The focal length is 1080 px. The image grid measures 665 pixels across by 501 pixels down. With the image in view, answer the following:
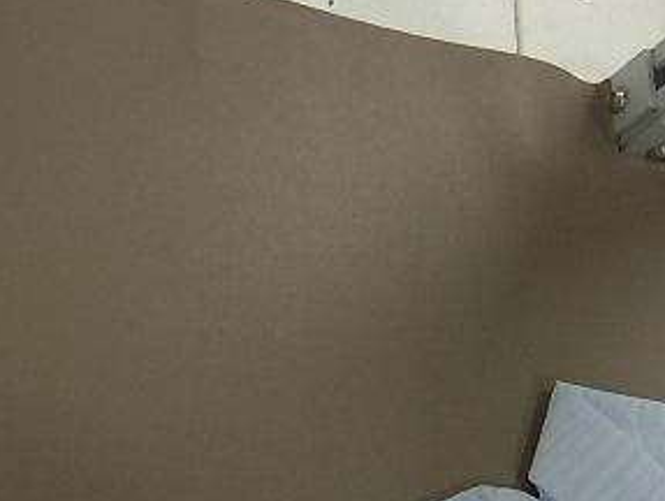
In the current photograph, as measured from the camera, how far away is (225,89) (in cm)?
36.9

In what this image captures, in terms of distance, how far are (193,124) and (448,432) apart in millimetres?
130

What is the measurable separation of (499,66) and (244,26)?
102mm

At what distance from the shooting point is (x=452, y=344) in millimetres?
365

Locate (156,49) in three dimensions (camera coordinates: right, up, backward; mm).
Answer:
(-59, 67, -364)

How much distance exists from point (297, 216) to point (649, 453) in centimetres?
14.4

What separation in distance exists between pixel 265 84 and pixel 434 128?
66mm

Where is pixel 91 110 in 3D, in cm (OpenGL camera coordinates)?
(-7.7, 4.5, -34.3)

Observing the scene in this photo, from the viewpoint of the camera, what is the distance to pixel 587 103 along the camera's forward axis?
1.425 feet

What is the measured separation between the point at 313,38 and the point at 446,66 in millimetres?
53

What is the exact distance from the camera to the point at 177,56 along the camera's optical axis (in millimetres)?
366

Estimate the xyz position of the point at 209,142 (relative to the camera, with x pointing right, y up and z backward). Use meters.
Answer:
(-0.041, 0.036, -0.357)

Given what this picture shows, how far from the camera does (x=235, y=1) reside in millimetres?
387

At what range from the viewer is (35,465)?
0.287m

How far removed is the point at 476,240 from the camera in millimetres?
387

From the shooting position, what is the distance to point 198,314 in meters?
0.329

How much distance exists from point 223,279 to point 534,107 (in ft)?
0.500

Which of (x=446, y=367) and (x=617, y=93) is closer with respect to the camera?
(x=446, y=367)

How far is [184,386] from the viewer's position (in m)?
0.317
